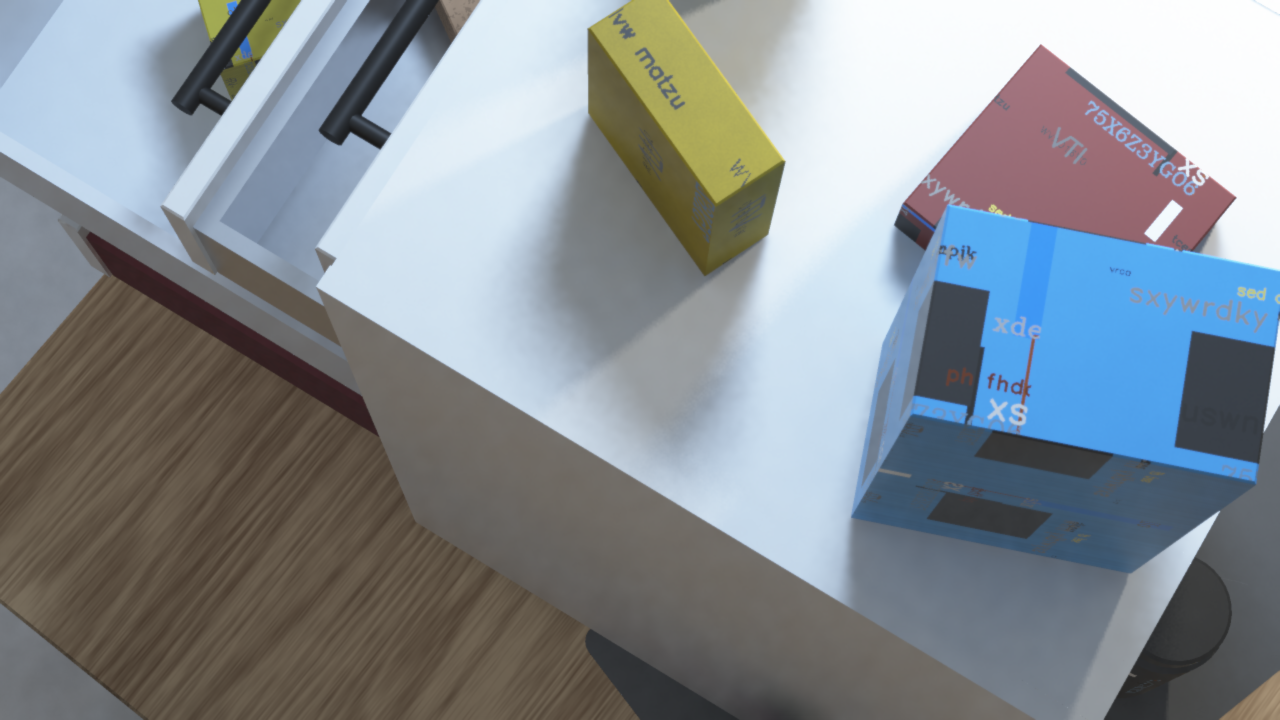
<question>What's the distance from my viewpoint to point (x=706, y=687)?</question>
<answer>I'd estimate 131 cm.</answer>
<question>Depth reading at the box at (x=682, y=131)?</question>
<answer>Roughly 81 cm from the viewpoint.</answer>
<question>what depth is point (x=1149, y=146) at</question>
<answer>It's about 88 cm away.</answer>
<question>the depth at point (x=86, y=271)?</question>
<answer>Roughly 238 cm.</answer>
<question>Taking depth into account, what's the distance between point (x=86, y=271) and point (x=630, y=616)?</question>
<answer>It's about 130 cm.</answer>
<question>Depth of point (x=607, y=605) from the viewer?</question>
<answer>Maybe 123 cm.</answer>
<question>From where this photo was taken, how far away is point (x=109, y=275)?</question>
<answer>129 cm.</answer>
<question>Could you estimate how far point (x=653, y=624) is from the camera?</question>
<answer>Approximately 120 cm.</answer>
